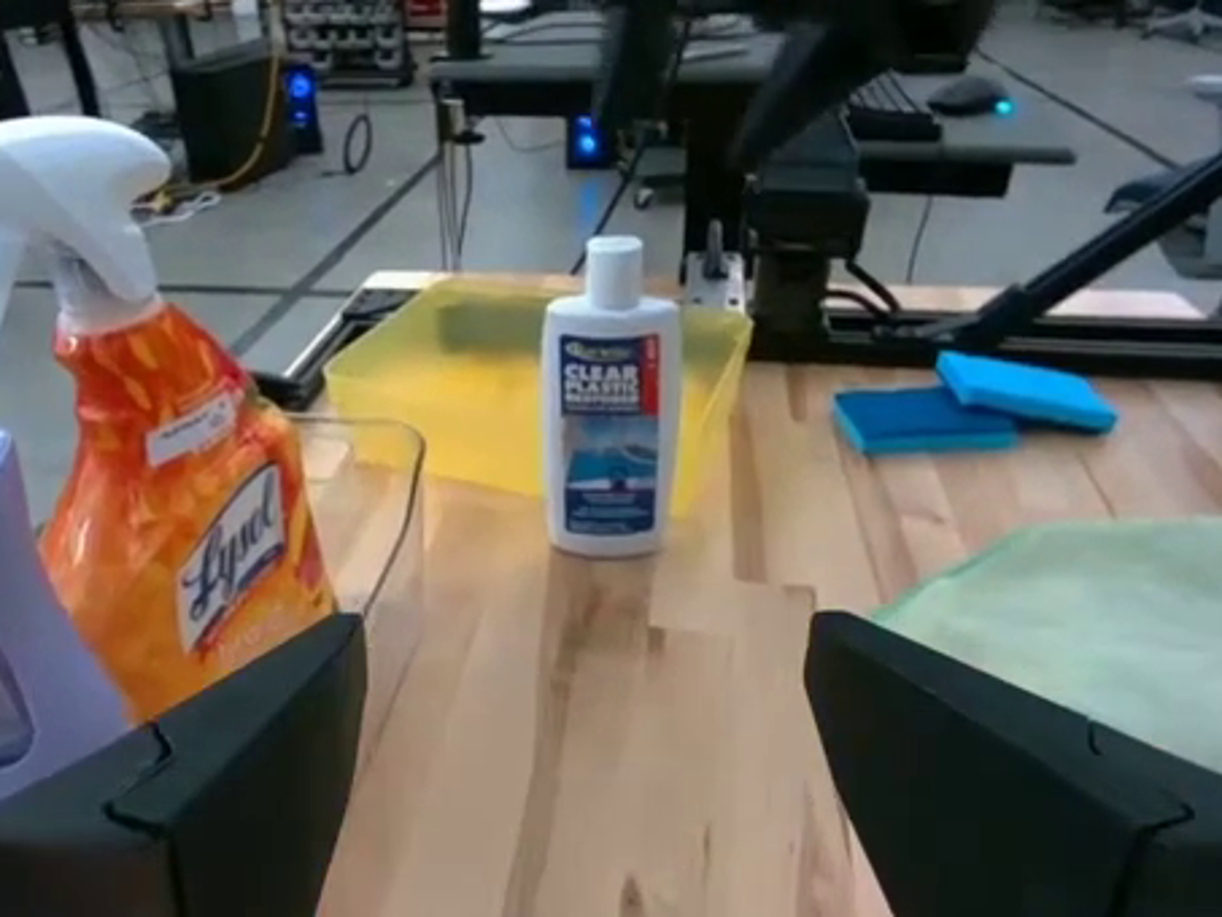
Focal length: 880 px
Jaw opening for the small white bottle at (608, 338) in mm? about 70 millimetres
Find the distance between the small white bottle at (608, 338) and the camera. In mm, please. about 429 millimetres
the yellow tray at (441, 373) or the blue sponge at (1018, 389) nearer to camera the blue sponge
